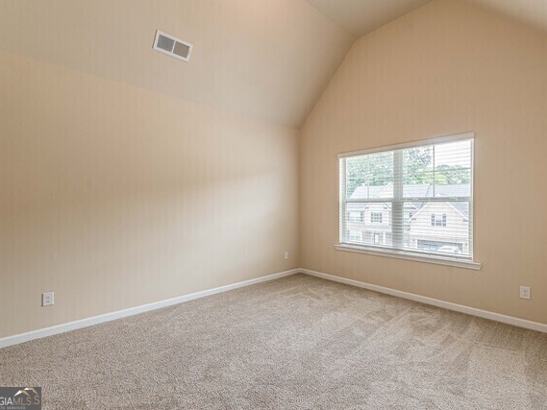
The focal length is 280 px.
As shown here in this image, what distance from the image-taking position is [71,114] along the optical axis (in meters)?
2.86

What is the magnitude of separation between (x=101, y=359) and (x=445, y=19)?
15.9 feet

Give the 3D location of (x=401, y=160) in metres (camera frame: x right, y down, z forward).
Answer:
(1.68, -0.58, 3.69)

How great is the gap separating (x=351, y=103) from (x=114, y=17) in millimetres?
3049

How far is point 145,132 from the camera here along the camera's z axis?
3.33 m

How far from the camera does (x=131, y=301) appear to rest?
3.24 metres

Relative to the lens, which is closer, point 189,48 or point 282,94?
point 189,48

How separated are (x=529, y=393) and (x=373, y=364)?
95cm

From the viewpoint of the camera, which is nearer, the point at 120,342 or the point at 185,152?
the point at 120,342

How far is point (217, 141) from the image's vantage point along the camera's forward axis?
156 inches

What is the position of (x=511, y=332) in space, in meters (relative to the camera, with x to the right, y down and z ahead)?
(2.23, 1.20, 2.61)

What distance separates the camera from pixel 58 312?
278 centimetres

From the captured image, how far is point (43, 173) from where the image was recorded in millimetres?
2719

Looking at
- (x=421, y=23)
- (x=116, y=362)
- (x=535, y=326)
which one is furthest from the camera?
(x=421, y=23)

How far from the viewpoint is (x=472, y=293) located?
10.0ft

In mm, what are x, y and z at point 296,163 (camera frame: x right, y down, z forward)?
(411, -727, 4976)

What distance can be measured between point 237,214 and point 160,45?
2.28 metres

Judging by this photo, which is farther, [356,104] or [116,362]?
[356,104]

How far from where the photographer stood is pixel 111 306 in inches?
122

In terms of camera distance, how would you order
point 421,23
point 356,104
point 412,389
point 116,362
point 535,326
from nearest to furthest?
1. point 412,389
2. point 116,362
3. point 535,326
4. point 421,23
5. point 356,104

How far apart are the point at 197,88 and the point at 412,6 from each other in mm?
2838

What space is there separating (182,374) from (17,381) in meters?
1.11

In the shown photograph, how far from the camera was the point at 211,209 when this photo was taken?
155 inches
